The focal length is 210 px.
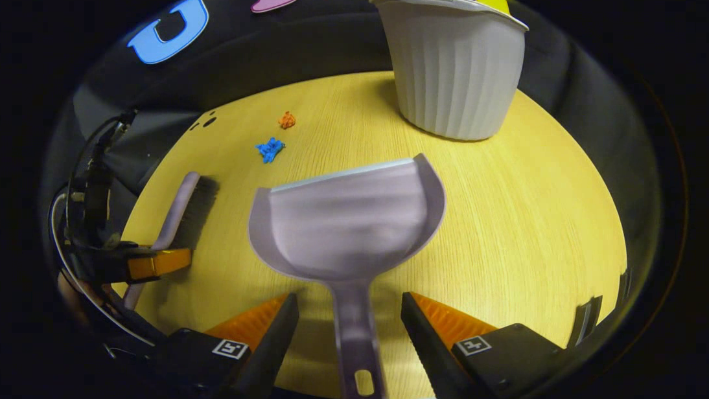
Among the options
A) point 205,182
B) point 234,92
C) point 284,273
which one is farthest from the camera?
point 234,92

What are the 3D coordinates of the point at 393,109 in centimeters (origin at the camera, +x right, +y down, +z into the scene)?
(7.3, -19.1, 34.8)

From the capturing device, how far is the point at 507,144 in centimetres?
25.4

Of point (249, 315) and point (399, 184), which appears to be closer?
point (249, 315)

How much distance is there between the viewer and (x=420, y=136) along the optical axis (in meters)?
0.288

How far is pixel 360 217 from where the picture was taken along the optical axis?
0.215 m

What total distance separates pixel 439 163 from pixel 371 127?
0.134 meters

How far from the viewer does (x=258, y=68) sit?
1.515 feet

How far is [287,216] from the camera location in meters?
0.231

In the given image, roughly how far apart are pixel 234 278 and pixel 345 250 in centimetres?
13.9

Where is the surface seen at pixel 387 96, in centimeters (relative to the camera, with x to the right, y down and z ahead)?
(7.2, -24.9, 38.7)

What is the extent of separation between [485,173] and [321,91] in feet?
1.428

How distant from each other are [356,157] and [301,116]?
199 mm

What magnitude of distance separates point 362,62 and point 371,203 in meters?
0.524

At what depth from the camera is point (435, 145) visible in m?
0.272

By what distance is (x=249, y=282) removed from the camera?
0.627ft

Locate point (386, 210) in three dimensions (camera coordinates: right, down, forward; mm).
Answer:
(34, 13, 216)

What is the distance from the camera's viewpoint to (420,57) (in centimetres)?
18.6

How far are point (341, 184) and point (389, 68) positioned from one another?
50.4cm

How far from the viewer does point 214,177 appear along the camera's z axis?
31.3cm

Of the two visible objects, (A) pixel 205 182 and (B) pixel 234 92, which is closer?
(A) pixel 205 182

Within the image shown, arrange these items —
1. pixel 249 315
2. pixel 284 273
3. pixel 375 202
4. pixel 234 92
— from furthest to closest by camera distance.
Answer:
pixel 234 92, pixel 375 202, pixel 284 273, pixel 249 315
